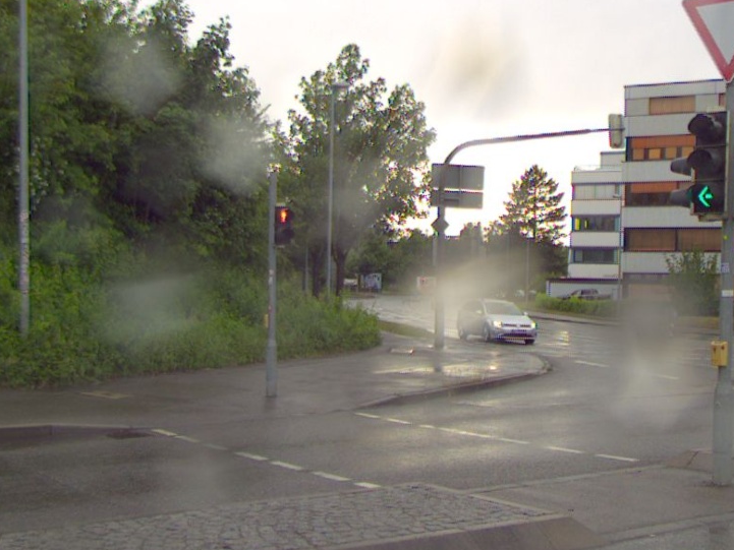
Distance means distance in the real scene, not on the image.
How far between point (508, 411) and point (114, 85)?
493 inches

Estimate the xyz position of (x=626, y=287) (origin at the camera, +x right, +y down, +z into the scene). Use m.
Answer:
(18.99, 0.87, 73.54)

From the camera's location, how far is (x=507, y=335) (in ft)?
113

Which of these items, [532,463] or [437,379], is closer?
[532,463]

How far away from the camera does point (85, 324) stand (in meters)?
16.3

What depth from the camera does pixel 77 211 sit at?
2105 centimetres

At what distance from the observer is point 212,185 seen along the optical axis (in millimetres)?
25926

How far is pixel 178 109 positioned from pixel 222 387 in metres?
8.39

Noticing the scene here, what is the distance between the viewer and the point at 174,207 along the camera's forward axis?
2363 centimetres

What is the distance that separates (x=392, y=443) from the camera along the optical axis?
1025cm

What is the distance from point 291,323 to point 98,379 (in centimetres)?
699

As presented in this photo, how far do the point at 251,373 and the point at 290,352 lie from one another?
487cm

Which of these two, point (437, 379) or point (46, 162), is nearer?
point (437, 379)

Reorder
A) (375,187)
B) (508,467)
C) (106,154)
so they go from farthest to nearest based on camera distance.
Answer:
(375,187), (106,154), (508,467)

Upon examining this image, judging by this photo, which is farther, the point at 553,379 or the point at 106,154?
the point at 106,154

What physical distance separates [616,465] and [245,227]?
2461cm

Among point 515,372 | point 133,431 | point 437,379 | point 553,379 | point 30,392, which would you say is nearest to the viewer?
point 133,431

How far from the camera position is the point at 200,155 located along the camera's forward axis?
26.3m

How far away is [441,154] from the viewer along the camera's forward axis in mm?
29171

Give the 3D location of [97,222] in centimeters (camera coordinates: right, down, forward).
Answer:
(-568, -105, 2105)

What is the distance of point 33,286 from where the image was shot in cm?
1577

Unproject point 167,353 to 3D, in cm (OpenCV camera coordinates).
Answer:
(-354, 135, 1776)

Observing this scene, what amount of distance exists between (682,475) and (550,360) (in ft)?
47.1
